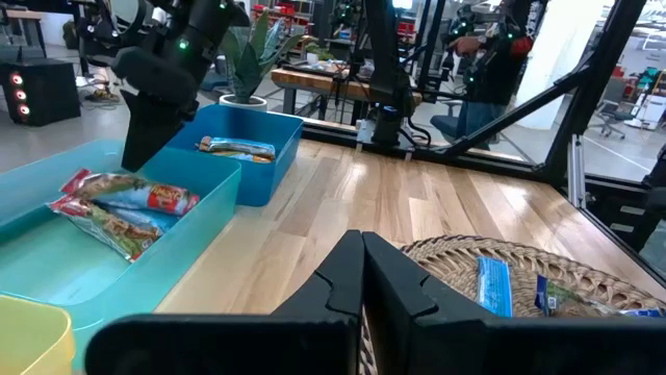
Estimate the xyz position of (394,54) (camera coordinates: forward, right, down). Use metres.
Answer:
(0.633, 0.112, -0.256)

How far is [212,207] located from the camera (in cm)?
35.6

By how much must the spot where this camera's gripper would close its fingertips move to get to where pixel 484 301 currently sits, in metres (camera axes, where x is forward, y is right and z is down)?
(0.222, 0.137, 0.090)

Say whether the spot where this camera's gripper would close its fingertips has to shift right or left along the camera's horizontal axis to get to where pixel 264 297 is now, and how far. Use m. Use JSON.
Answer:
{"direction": "left", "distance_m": 0.075}

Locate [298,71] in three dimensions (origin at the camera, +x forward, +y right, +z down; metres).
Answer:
(2.072, -0.228, -0.734)

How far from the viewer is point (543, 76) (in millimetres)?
3745

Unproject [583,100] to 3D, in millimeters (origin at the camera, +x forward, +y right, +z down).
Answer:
(654, 486, -177)

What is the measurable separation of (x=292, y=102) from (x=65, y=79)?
2.690 meters

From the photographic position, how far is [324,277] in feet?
0.233

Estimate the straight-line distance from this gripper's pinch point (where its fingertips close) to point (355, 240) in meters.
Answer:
0.017

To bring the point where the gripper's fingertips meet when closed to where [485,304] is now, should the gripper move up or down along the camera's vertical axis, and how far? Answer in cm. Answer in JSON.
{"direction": "down", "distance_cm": 9.2}

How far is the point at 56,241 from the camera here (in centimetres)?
33.2

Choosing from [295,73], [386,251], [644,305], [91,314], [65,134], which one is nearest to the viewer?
[386,251]

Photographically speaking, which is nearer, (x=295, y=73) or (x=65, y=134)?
(x=295, y=73)

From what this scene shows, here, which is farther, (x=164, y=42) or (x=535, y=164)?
(x=535, y=164)

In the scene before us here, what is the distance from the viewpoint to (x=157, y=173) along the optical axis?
439mm

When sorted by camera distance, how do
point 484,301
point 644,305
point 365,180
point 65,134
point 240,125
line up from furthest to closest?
point 65,134
point 240,125
point 365,180
point 644,305
point 484,301

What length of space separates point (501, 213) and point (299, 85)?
1.653m

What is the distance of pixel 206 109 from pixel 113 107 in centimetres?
400.4

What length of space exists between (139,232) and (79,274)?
0.060 m

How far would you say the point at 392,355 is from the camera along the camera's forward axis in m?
0.070

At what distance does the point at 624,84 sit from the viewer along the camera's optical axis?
3.904 metres

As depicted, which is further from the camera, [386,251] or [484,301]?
[484,301]

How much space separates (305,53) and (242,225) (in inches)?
100.36

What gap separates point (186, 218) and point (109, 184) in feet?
0.423

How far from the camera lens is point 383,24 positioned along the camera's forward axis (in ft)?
1.943

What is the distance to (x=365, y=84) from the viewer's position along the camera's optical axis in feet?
6.354
